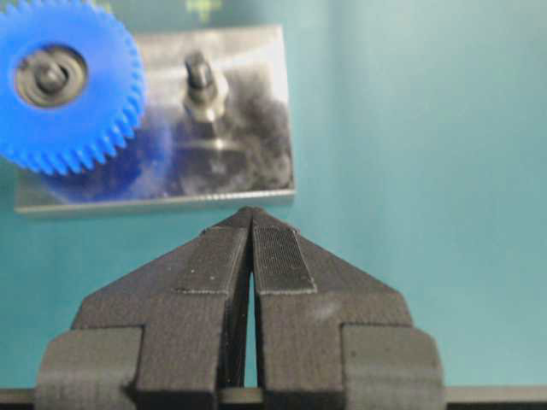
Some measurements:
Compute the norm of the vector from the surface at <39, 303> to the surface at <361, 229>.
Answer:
about 7 inches
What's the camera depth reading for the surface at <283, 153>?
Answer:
about 12 inches
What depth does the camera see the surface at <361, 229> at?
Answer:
about 12 inches
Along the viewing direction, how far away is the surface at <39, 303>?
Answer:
about 12 inches
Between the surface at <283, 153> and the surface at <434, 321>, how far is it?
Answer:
about 5 inches
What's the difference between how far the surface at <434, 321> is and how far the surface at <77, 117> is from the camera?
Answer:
about 2 inches
